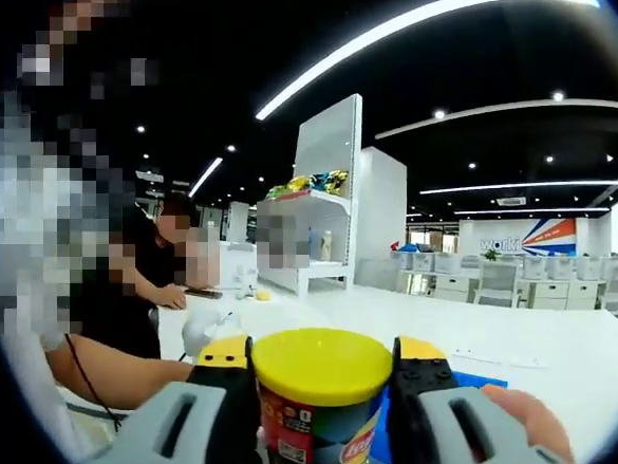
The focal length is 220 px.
Is the spot at [373, 219] nearer the camera than the yellow lid @ [322, 365], or is it the reverse?
=> The yellow lid @ [322, 365].
Is the spot at [286, 405] nearer the camera than the spot at [306, 229], or is it the reverse?
=> The spot at [286, 405].
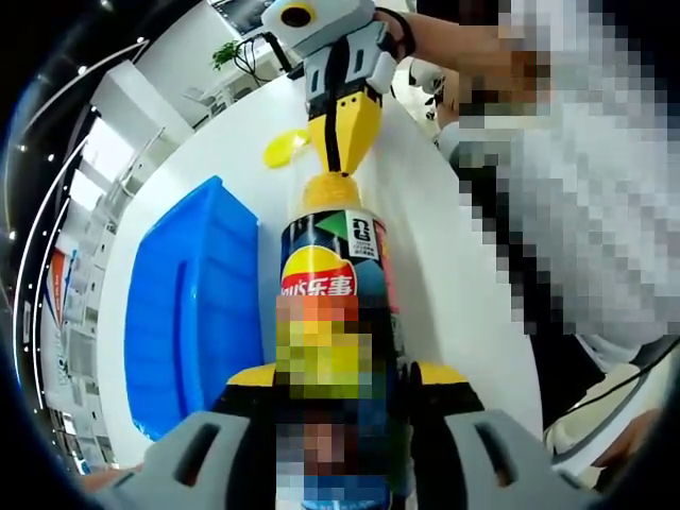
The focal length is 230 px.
Is the yellow lid @ [285, 149] nearer the camera than the white counter @ [446, 266], or is it the reverse?
=> The white counter.
Is the chip container @ [338, 319] nearer the camera than the spot at [298, 183], or is it the reverse?
=> The chip container @ [338, 319].
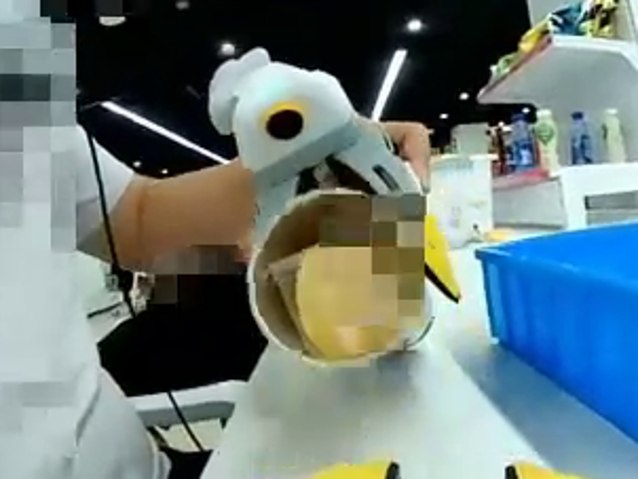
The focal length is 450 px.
Is the spot at [106, 294] nearer the camera than the spot at [298, 435], or is it the reverse?
=> The spot at [298, 435].
Is the spot at [387, 68] nearer the camera than the spot at [451, 241], or is it the reverse?
=> The spot at [451, 241].
